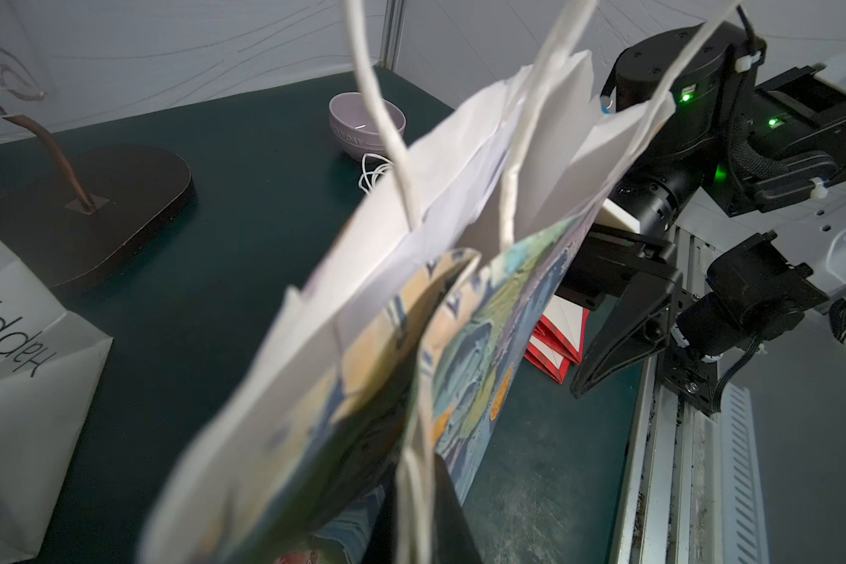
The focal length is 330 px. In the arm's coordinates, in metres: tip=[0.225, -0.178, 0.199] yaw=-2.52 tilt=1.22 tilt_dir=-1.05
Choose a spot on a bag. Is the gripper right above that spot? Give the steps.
Bag: at (31, 353)
Going straight down, the gripper lands at: (354, 550)
Gap right in the image ~ -0.222 m
Gap up in the image ~ 0.085 m
Image right, in the arm's axes = (cos(yaw), sin(yaw)) = (cos(-2.52), sin(-2.52)) = (-0.813, -0.582)
Image up, in the arm's axes = (-sin(yaw), cos(yaw)) = (0.582, -0.813)
Move = gap right * image right + gap up * image up = -0.222 * (-0.813, -0.582) + 0.085 * (0.582, -0.813) = (0.230, 0.060) m
Target = tip + move = (0.225, -0.178) + (0.230, 0.060) = (0.455, -0.118) m
Distance to move = sqrt(0.230**2 + 0.060**2) = 0.238 m
Lined up (within 0.02 m)? 0.238 >= 0.02, so no
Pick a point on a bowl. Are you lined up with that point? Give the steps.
Bowl: at (369, 144)
Going straight down, the gripper lands at: (354, 550)
Gap right in the image ~ -0.041 m, after correcting for the viewing angle (in raw pixels, the point is right of the landing spot)
Gap up in the image ~ 0.424 m
Image right, in the arm's axes = (cos(yaw), sin(yaw)) = (cos(-2.52), sin(-2.52)) = (-0.813, -0.582)
Image up, in the arm's axes = (-sin(yaw), cos(yaw)) = (0.582, -0.813)
Move = gap right * image right + gap up * image up = -0.041 * (-0.813, -0.582) + 0.424 * (0.582, -0.813) = (0.280, -0.321) m
Target = tip + move = (0.225, -0.178) + (0.280, -0.321) = (0.505, -0.499) m
Distance to move = sqrt(0.280**2 + (-0.321)**2) = 0.426 m
Lined up (within 0.02 m)? 0.426 >= 0.02, so no
